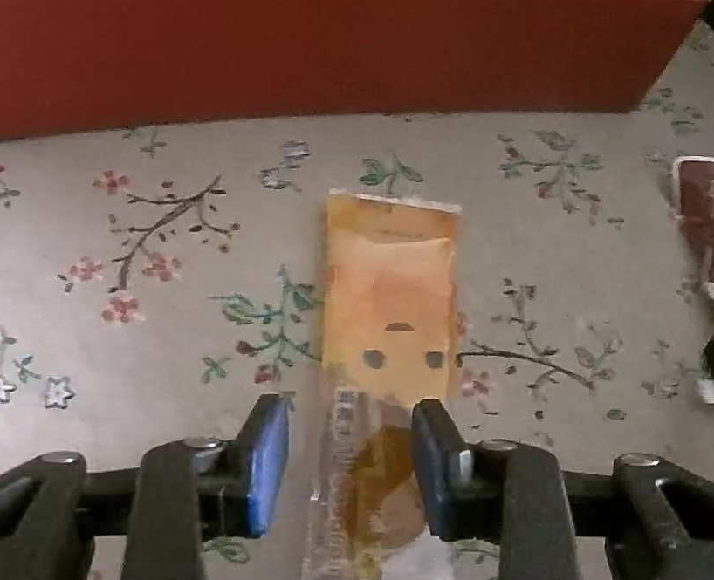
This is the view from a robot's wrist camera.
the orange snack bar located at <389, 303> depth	192 mm.
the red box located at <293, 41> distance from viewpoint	186 mm.
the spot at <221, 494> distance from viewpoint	96 mm.
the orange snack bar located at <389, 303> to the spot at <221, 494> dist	104 mm.
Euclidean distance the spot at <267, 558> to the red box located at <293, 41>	149 mm.
